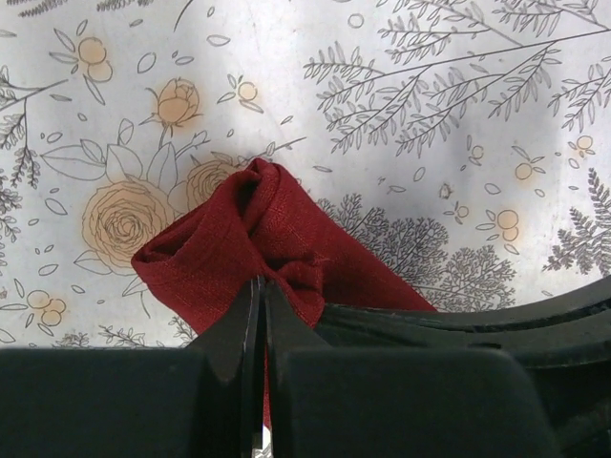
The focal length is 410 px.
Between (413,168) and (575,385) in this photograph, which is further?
(413,168)

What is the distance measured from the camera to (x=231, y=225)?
0.15 metres

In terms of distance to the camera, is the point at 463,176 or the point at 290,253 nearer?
the point at 290,253

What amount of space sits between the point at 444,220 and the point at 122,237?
0.15 meters

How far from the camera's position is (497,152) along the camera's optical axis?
20.2cm

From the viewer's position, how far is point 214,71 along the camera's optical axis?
0.551 feet

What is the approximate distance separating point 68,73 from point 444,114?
0.532ft

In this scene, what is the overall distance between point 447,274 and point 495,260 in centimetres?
2.6

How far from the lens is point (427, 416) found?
0.03 metres

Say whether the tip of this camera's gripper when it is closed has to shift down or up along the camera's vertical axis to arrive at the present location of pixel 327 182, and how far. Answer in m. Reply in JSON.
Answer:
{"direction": "up", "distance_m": 0.041}

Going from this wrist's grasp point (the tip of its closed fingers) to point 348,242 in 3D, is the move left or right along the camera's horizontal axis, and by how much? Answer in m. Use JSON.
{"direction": "right", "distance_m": 0.033}

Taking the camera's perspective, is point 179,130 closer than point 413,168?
Yes

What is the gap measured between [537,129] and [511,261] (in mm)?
65

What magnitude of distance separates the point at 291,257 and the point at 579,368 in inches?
3.76

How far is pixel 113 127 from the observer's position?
16.3 cm

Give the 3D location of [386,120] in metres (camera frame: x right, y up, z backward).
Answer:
(0.035, 0.048, -0.187)

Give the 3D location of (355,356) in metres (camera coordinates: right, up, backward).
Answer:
(0.004, -0.011, -0.035)

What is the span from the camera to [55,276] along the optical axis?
16.8 centimetres

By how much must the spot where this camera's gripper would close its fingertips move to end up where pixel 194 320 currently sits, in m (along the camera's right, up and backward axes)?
(-0.029, -0.016, -0.012)

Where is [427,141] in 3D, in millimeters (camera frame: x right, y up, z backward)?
(55, 40, -193)

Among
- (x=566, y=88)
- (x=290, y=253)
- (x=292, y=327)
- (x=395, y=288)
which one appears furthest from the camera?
(x=566, y=88)

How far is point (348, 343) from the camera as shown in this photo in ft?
0.48

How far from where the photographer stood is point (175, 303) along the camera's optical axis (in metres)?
0.16

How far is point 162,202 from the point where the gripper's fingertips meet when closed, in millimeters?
61

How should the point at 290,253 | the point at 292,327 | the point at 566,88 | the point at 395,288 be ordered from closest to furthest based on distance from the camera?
1. the point at 292,327
2. the point at 290,253
3. the point at 395,288
4. the point at 566,88

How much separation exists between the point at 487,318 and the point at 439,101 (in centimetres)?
10.0

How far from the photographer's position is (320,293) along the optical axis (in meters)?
0.16
